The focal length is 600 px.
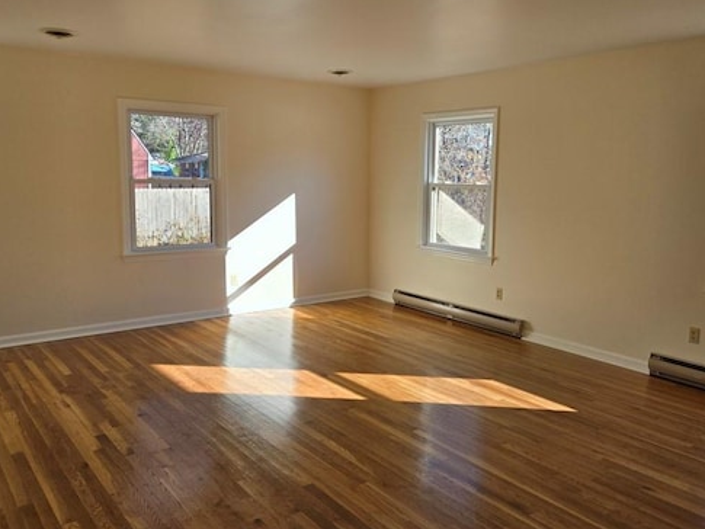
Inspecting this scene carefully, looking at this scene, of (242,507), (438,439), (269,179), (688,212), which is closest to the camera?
(242,507)

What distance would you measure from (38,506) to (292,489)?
1.08 meters

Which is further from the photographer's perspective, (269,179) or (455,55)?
(269,179)

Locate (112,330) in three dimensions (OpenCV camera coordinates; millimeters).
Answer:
(-2150, 591, 5373)

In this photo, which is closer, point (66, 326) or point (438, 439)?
point (438, 439)

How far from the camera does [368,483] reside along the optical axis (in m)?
2.80

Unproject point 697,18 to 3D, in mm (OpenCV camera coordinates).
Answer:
(2046, -1464, 3488)

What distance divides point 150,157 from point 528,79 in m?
3.44

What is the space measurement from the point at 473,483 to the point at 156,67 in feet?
14.5

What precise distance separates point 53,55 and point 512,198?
13.3 ft

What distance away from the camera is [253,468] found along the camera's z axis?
292cm

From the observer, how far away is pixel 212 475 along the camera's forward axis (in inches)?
112

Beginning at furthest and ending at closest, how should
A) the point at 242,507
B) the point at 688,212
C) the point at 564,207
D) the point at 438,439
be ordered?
the point at 564,207 > the point at 688,212 > the point at 438,439 > the point at 242,507

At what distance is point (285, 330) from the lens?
5.50 meters

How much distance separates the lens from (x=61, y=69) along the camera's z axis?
191 inches

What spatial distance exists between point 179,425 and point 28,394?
1.18 metres

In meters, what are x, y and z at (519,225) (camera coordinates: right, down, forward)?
(1.50, -0.35, 5.31)

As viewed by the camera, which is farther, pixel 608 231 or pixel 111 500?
pixel 608 231

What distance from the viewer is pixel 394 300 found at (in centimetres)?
665

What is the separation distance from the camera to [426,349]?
4.96m

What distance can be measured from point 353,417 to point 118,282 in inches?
115

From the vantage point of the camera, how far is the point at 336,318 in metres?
5.98

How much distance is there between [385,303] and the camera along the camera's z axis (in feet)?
22.2
